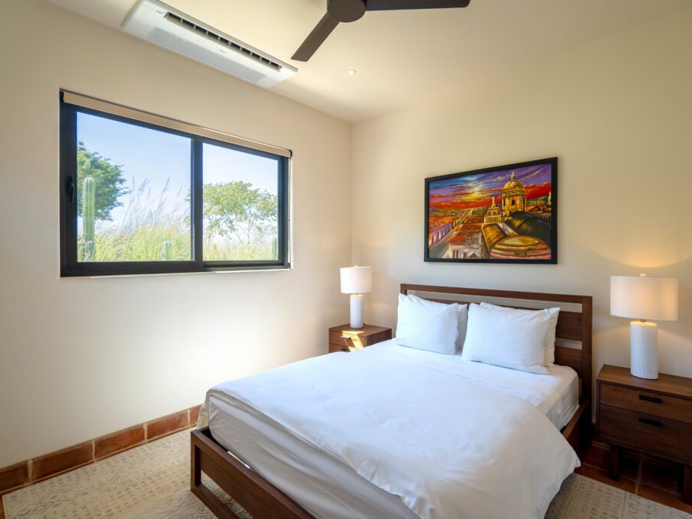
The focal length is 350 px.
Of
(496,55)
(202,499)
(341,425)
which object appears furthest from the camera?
(496,55)

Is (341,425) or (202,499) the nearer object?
(341,425)

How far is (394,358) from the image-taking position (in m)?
2.59

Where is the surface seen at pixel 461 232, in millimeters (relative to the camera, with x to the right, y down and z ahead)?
(1065, -252, 3147)

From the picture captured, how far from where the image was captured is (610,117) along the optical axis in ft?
7.83

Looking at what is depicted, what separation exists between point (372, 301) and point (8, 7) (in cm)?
350

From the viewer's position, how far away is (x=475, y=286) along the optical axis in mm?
3099

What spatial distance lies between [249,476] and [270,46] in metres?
2.71

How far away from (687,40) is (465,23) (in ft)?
4.58

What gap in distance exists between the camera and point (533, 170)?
2.72 m

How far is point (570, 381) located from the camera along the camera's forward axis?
86.8 inches

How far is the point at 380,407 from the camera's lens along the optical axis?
167 cm

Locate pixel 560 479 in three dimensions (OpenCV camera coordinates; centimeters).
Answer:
(99, 101, 155)

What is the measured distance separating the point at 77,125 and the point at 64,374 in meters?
1.60

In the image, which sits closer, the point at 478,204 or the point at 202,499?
the point at 202,499

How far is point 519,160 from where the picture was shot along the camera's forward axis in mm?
2823

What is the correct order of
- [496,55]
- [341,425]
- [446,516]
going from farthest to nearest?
[496,55] > [341,425] > [446,516]

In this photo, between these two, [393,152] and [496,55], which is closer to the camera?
[496,55]

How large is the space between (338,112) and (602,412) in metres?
3.47

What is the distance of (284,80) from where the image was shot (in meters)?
3.06

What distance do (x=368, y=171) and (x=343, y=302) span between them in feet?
5.01

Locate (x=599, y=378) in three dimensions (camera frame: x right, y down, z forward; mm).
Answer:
(1574, 738, 2084)

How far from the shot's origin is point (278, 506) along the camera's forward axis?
4.70ft
